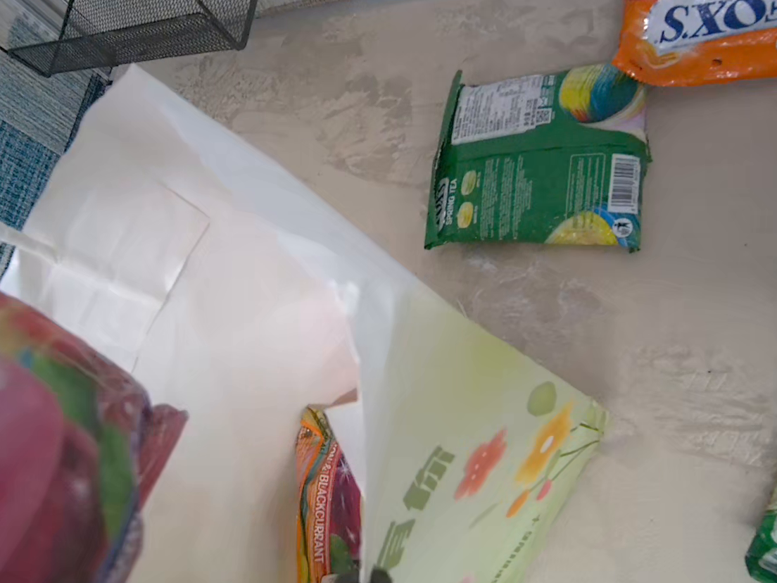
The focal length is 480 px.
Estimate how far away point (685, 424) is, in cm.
28.3
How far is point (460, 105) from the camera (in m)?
0.378
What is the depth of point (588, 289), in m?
0.325
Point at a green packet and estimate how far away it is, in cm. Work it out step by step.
Pixel: (543, 151)
Edge pixels: (436, 154), (649, 158)
Size in the image = √((649 − 436)² + (158 − 154)²) = 213 px
Real size ≈ 14.6 cm
Distance = focal length × real size / size in the image = 480 × 14.6 / 213 = 32.9 cm
